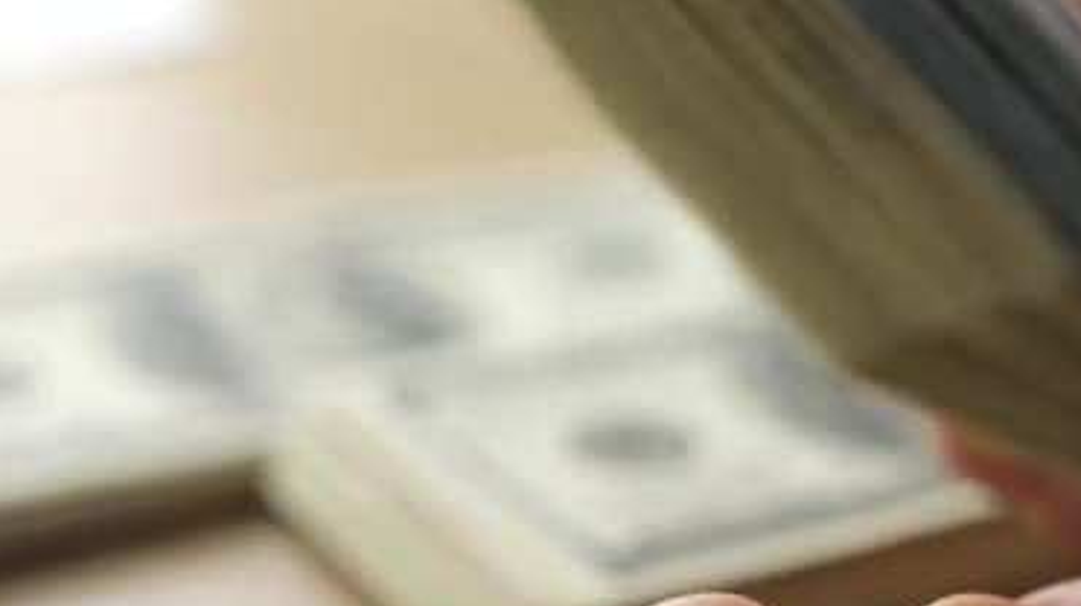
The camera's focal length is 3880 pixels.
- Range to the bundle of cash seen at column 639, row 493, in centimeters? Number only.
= 50.4
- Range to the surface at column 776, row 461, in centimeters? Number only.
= 51.6
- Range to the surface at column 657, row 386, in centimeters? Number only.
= 53.9
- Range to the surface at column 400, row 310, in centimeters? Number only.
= 58.3
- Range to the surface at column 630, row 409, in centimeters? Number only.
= 53.2
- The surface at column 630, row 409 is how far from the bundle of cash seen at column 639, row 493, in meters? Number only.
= 0.030
